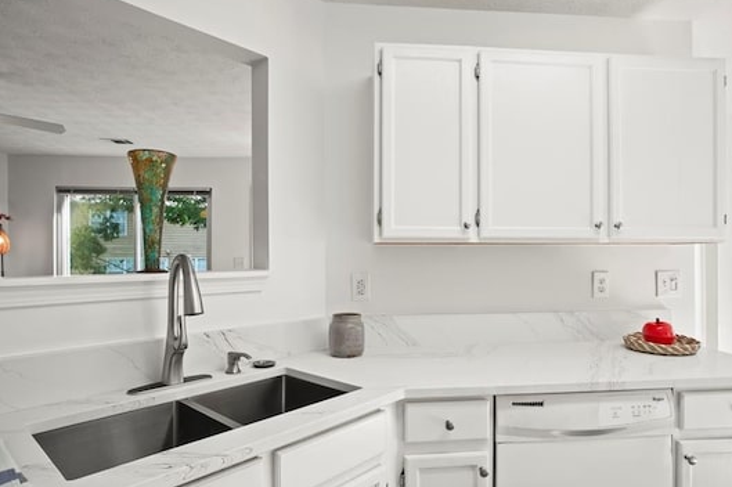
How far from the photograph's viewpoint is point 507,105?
1831mm

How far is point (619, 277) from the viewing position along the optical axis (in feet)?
7.24

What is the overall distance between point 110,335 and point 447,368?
3.52 ft

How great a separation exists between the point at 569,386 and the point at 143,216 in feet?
4.76

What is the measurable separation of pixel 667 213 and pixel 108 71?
10.3 ft

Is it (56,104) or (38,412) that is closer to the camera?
(38,412)

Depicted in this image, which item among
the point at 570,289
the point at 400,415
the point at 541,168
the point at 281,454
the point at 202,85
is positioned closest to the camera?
the point at 281,454

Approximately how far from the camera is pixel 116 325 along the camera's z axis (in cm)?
144

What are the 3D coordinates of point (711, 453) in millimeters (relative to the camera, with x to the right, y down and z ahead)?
(1113, 675, 1512)

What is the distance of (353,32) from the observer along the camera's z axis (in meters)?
2.10

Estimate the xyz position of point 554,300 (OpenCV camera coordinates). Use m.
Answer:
(0.86, 0.26, 2.17)

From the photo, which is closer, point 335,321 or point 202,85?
point 335,321

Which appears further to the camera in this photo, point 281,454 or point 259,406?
point 259,406

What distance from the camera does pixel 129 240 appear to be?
6.06 meters

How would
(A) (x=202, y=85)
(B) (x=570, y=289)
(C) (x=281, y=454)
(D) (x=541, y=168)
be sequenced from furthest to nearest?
(A) (x=202, y=85), (B) (x=570, y=289), (D) (x=541, y=168), (C) (x=281, y=454)

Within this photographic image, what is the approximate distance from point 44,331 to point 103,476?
580 millimetres

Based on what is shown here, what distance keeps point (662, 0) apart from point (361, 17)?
128 cm

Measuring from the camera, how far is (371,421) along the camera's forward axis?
4.40ft

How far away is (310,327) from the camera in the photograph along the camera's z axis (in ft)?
6.44

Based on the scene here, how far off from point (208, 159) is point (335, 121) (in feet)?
14.0

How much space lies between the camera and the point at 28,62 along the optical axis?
2.91 m

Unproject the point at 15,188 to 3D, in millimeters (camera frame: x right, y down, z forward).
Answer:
(-4072, -632, 5715)

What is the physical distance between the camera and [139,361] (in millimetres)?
1460
